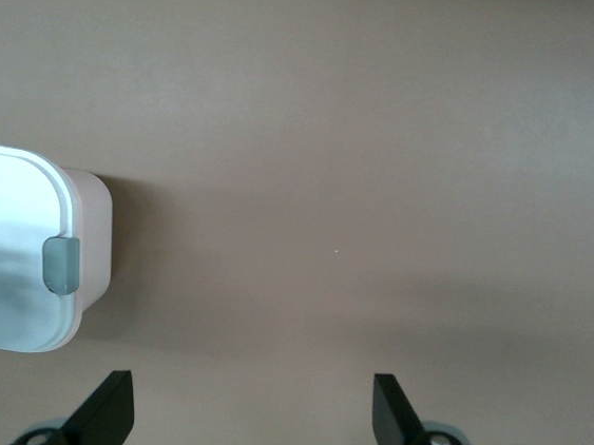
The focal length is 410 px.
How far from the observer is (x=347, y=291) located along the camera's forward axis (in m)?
0.598

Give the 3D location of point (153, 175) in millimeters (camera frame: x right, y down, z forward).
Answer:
(-207, -67, 583)

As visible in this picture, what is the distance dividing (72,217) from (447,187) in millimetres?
481

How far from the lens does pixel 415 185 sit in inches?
22.66

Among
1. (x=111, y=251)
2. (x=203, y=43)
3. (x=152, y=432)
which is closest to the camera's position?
(x=203, y=43)

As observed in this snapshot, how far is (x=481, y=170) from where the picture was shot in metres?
0.571

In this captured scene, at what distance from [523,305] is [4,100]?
80.4 cm

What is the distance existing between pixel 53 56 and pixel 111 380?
575 mm

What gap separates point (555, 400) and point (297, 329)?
0.402 m

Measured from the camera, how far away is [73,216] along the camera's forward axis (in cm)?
45.0

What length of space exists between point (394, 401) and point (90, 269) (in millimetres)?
474

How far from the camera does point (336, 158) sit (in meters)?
0.574

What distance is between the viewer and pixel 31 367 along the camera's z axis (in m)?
0.630

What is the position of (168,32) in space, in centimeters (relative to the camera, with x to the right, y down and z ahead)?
(-17.6, -26.0, 55.6)

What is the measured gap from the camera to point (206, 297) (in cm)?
60.6

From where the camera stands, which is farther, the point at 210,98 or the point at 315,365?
the point at 315,365

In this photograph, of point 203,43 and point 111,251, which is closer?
point 203,43

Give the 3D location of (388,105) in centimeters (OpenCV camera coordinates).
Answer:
(12.4, -15.8, 56.2)

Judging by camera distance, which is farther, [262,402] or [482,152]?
[262,402]

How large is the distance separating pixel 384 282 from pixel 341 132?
8.76 inches

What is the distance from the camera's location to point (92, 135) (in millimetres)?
577

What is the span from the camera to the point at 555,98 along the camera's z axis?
1.822 ft

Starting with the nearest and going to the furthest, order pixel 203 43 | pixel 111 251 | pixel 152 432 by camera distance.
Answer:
pixel 203 43
pixel 111 251
pixel 152 432
